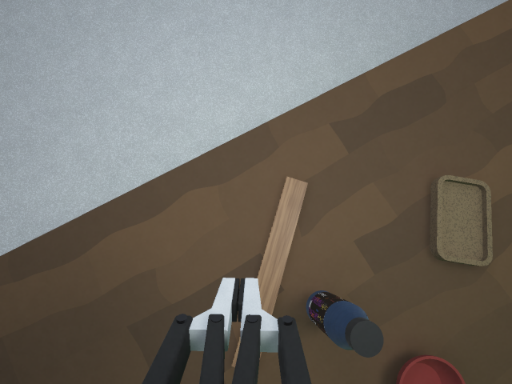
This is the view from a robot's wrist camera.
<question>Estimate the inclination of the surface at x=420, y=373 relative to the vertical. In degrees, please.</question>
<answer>about 90 deg</answer>
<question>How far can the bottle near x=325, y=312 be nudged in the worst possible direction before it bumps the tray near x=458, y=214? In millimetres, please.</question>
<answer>about 157 mm</answer>
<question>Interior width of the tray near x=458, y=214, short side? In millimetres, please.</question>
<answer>about 67 mm</answer>
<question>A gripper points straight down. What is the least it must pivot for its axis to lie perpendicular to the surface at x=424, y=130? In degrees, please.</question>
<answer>about 0 deg</answer>
